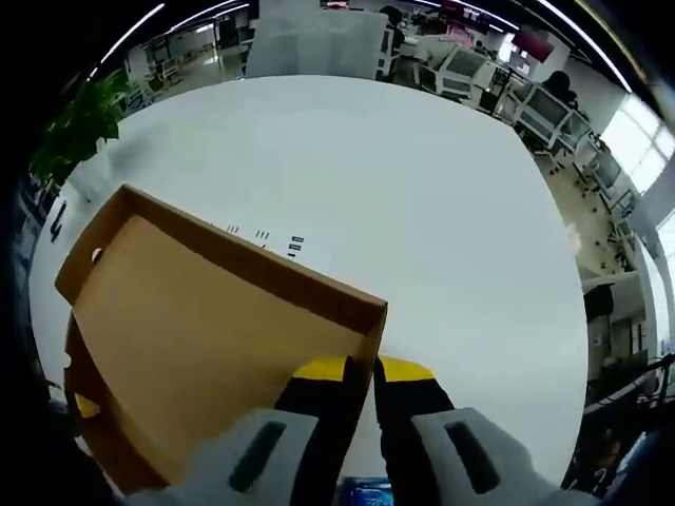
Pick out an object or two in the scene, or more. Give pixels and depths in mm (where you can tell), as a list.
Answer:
- table (422,190): 291 mm
- green plant (80,120)
- lid (200,338)

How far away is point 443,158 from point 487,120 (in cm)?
35.9

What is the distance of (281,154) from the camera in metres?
0.305

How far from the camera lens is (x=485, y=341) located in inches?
8.01

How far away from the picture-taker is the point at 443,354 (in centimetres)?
19.6

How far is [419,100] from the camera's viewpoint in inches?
17.86

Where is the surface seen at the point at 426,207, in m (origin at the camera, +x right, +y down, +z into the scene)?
(0.097, -0.066, 0.277)

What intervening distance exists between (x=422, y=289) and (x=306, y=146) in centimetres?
27.4

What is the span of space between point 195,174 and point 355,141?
0.275m

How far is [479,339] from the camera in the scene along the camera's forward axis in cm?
20.4

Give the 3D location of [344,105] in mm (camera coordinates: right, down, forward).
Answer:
(-18, -323, 395)

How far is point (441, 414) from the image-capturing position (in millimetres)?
54

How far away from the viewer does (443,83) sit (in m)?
1.438

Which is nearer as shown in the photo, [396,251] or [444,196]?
[396,251]

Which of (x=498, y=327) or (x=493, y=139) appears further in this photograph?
(x=493, y=139)

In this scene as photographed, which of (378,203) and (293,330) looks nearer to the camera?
(293,330)

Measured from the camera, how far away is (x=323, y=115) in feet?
1.207

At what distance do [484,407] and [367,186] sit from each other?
30.9 centimetres
